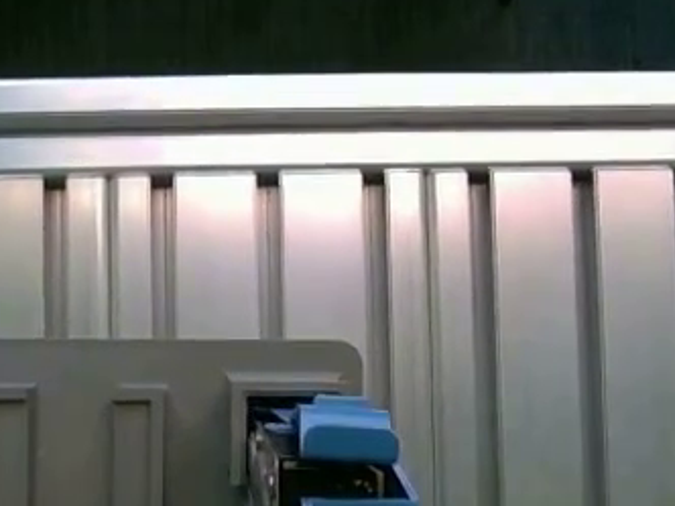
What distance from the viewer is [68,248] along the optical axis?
11.48 inches

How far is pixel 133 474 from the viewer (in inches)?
10.54

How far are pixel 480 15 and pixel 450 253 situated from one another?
3.180 ft

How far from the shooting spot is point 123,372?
0.278 meters

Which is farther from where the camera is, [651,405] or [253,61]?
[253,61]

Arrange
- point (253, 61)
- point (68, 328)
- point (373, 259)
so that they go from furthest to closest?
point (253, 61) → point (373, 259) → point (68, 328)

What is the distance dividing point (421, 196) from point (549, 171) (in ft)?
0.164

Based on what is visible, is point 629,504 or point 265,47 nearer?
point 629,504

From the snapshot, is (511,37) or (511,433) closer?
(511,433)

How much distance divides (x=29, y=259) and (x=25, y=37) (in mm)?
935

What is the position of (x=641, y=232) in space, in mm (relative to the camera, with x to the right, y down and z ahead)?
(115, -7, 319)

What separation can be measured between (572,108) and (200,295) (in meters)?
0.158

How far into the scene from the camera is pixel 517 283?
0.310 meters

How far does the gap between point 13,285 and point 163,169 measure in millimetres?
70

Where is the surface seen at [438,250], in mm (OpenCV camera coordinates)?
(37, 0, 308)

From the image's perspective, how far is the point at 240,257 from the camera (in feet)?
0.979

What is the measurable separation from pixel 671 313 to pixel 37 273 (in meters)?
0.238

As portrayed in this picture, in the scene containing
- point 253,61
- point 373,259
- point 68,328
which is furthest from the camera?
point 253,61

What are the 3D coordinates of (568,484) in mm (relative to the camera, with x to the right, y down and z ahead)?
(86, 86, 301)

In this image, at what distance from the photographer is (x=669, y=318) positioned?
314mm

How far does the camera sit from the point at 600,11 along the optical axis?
1.231 m

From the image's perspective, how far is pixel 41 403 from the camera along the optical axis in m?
0.272

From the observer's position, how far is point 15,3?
44.12 inches
